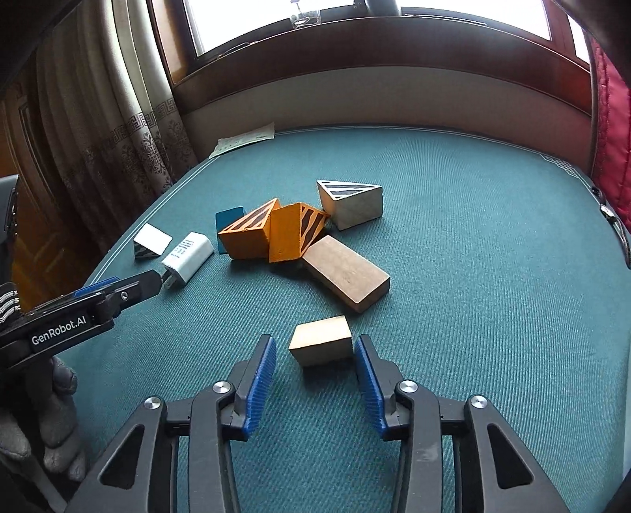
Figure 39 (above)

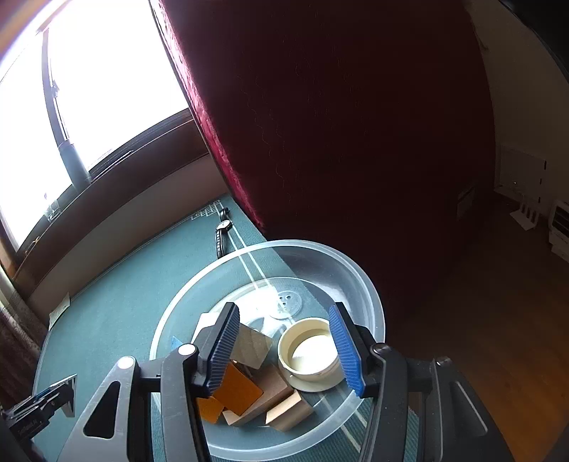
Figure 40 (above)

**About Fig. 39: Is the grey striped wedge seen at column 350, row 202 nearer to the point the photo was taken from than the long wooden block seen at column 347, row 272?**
No.

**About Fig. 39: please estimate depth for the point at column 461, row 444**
5.6 centimeters.

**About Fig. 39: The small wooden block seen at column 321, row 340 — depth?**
11.1 centimeters.

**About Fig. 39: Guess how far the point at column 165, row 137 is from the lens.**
52.5 centimeters.

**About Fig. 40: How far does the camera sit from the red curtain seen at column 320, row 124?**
35.0 centimeters.

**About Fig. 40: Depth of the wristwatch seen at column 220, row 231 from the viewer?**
36.6 centimeters.

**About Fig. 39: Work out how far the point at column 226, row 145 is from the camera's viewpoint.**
45.0 centimeters.

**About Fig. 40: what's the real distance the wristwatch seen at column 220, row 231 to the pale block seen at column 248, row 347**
24.9 centimeters.

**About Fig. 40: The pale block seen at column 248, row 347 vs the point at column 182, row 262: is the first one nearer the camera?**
Yes.

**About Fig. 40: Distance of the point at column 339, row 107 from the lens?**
34.7 centimeters.

